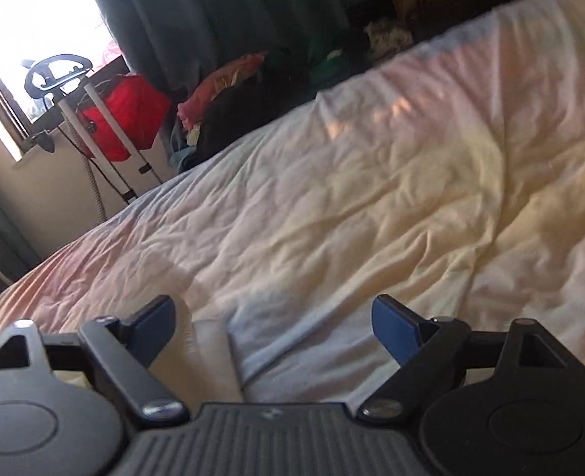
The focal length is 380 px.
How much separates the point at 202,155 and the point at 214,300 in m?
0.89

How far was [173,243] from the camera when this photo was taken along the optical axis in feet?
1.71

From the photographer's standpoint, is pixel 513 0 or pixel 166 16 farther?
pixel 166 16

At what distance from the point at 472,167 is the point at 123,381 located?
0.38m

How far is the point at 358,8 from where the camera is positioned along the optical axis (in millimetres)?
1457

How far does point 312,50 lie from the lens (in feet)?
3.89

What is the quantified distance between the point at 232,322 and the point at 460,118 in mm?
361

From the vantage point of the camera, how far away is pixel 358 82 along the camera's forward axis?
61.9cm

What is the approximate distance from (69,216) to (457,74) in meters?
1.84

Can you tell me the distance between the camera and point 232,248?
0.45m

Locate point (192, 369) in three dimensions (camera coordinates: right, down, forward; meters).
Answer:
(-0.090, 0.121, 0.322)

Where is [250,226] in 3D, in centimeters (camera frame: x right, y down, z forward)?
(-5.2, -1.4, 46.7)

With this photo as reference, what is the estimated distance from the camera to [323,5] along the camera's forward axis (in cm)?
142.5

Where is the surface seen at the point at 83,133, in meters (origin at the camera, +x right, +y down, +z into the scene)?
(-0.660, -0.323, 1.025)

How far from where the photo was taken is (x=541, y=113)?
0.36 metres

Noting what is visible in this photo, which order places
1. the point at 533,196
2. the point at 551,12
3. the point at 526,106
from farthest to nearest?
the point at 551,12, the point at 526,106, the point at 533,196

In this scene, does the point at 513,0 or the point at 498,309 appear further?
the point at 513,0

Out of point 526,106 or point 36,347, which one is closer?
point 36,347

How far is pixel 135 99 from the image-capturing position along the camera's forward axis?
120.1 cm

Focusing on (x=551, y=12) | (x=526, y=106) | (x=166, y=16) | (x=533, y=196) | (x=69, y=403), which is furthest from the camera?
(x=166, y=16)

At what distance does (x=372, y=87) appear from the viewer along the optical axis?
22.95 inches

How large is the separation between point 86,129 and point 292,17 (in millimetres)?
985

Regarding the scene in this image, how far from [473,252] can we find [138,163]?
50.95 inches
